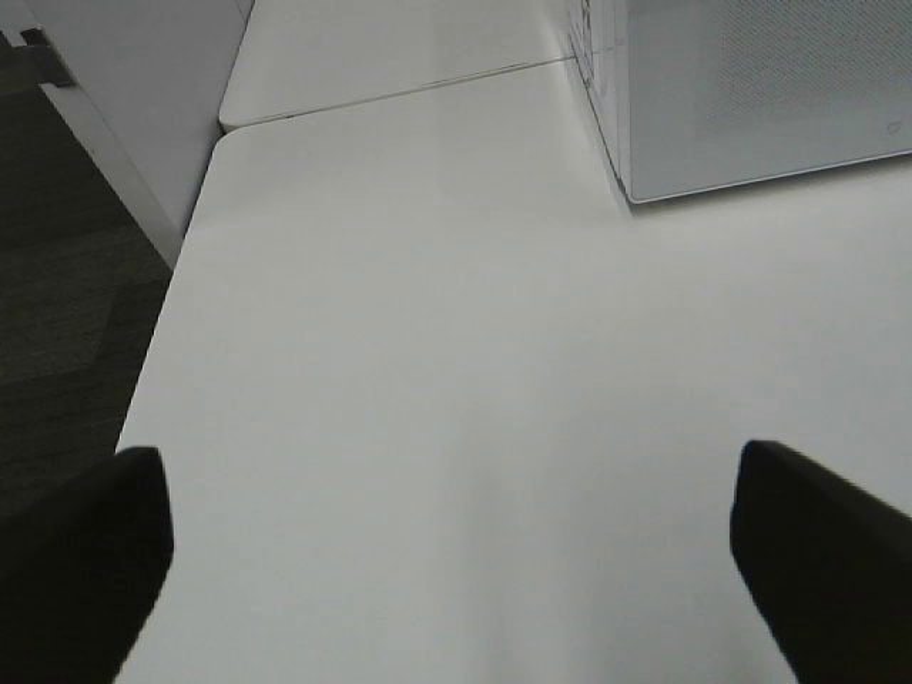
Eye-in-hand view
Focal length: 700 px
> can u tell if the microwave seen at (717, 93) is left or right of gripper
right
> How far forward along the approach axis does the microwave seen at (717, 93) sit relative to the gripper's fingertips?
about 37.0 cm
